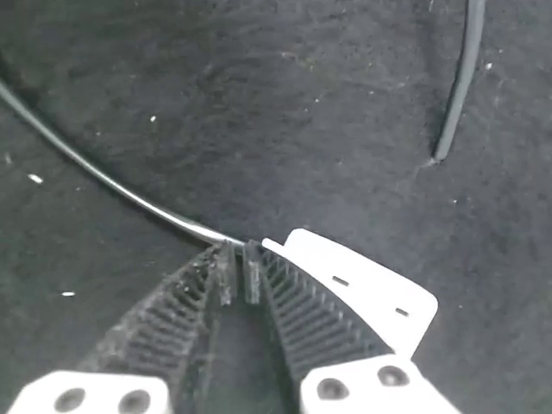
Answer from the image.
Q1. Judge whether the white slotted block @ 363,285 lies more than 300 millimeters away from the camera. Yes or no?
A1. No

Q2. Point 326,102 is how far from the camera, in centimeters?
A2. Around 12.8 centimeters

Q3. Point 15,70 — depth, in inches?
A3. Around 4.7 inches

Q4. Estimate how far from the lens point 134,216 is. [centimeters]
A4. Around 12.7 centimeters

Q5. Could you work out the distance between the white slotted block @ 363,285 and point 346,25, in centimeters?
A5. Around 8.4 centimeters

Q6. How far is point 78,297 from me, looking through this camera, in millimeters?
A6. Around 129 millimeters

